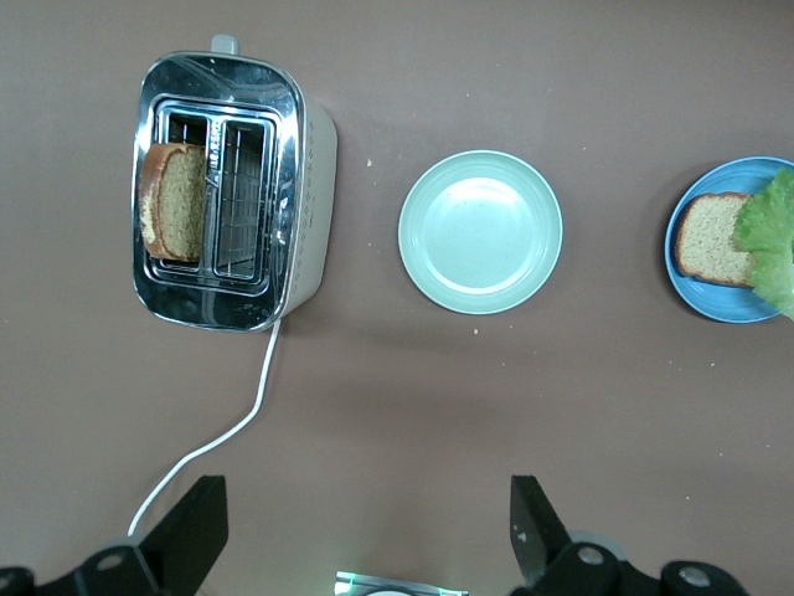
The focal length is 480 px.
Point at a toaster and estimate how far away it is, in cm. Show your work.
Location: (266, 135)
Edge pixels: (222, 330), (242, 57)
Size in pixels = sqrt((242 - 222)^2 + (330 - 57)^2) = 274 px
Actual size: about 24.4 cm
Distance from the camera = focal length * actual size / size in pixels = 480 * 24.4 / 274 = 42.7 cm
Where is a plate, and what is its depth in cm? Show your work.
Location: (480, 217)
Edge pixels: (398, 232), (562, 232)
Size in pixels = 562 - 398 = 164 px
Actual size: about 19.8 cm
Distance from the camera = focal length * actual size / size in pixels = 480 * 19.8 / 164 = 58.0 cm
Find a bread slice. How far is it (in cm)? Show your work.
Location: (171, 183)
Edge pixels: (169, 258), (173, 143)
Size in pixels = sqrt((173 - 169)^2 + (258 - 143)^2) = 115 px
Actual size: about 9.9 cm
Distance from the camera = focal length * actual size / size in pixels = 480 * 9.9 / 115 = 41.3 cm
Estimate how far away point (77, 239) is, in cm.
63.4
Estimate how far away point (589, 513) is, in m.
0.671
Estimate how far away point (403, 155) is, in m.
0.594
